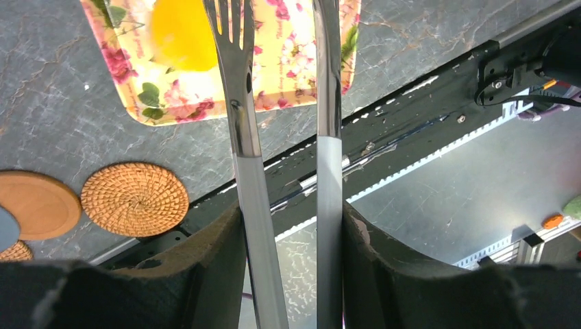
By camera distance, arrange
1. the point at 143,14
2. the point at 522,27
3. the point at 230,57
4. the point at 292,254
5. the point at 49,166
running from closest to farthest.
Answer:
the point at 230,57 < the point at 143,14 < the point at 49,166 < the point at 522,27 < the point at 292,254

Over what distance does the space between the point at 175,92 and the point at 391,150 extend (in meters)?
0.27

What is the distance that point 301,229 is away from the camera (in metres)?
0.43

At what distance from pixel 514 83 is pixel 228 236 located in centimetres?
41.6

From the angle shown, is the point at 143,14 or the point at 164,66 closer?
the point at 143,14

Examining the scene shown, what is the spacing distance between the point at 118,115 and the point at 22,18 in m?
0.09

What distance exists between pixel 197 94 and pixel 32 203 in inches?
7.94

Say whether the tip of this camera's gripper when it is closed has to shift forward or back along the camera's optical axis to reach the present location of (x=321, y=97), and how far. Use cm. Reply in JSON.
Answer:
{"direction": "back", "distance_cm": 3.2}

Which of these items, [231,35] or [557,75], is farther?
[557,75]

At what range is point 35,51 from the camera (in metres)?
0.23

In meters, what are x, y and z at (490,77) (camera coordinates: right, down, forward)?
(0.234, -0.105, 0.352)

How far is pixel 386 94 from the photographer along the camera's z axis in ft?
1.11

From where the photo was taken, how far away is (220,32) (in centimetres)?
12.4

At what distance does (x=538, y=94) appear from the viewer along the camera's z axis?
1.315 feet

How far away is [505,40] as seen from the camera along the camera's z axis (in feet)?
1.09

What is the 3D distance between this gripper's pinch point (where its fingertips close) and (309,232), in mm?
302

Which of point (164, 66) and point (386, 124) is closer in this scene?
point (164, 66)

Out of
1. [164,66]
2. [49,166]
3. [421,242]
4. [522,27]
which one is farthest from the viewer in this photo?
[421,242]

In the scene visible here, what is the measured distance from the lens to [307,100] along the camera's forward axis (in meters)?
0.30

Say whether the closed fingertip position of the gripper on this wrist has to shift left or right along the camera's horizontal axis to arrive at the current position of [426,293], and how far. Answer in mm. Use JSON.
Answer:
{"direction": "right", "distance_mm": 23}

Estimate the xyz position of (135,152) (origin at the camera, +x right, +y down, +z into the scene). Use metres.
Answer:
(-0.162, -0.013, 0.298)

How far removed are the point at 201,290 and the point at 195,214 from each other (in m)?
0.31

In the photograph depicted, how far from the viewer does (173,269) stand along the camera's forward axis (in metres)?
0.07

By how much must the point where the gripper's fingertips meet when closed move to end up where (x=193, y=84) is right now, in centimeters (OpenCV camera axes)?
(-9.1, -9.3, 12.2)

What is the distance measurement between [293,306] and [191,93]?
446 mm

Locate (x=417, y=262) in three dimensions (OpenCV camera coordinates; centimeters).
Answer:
(3.0, 2.4, 7.2)

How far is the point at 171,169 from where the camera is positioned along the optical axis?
1.051ft
